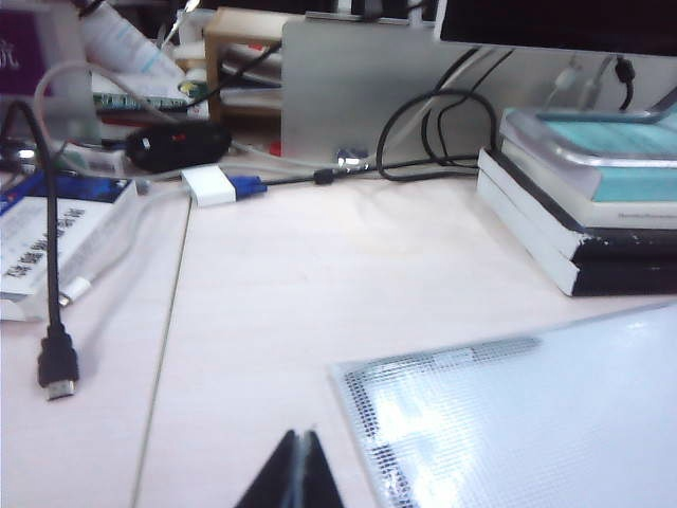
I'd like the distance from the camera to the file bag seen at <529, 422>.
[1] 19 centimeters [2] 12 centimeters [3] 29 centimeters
[3]
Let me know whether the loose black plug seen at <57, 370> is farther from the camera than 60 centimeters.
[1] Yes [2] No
[2]
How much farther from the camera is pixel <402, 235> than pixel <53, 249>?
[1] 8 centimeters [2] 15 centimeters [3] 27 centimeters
[2]
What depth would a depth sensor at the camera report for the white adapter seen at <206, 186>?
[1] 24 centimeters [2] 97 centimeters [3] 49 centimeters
[3]
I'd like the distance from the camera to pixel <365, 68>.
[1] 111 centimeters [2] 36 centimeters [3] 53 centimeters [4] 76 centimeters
[3]
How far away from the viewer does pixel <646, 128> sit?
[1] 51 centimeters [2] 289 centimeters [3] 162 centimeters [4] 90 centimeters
[1]
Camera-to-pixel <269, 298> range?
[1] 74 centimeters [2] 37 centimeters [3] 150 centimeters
[2]
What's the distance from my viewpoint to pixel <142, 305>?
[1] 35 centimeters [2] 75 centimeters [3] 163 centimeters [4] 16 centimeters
[1]
